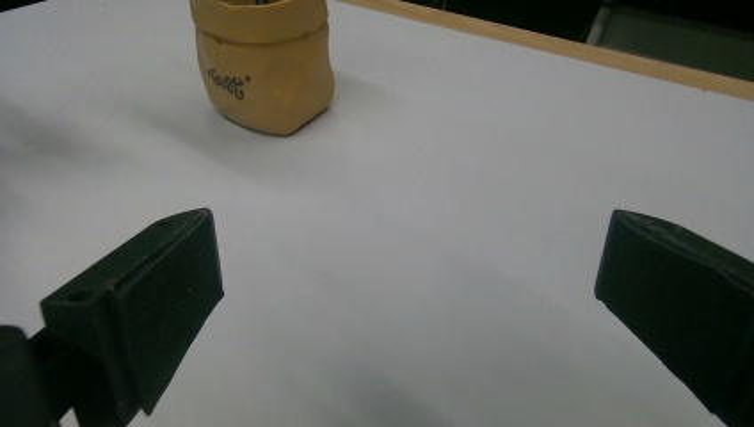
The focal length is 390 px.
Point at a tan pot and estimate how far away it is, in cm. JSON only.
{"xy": [262, 52], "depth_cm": 20.2}
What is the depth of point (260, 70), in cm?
20.9
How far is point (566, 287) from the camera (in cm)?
16.7
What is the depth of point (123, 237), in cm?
18.4
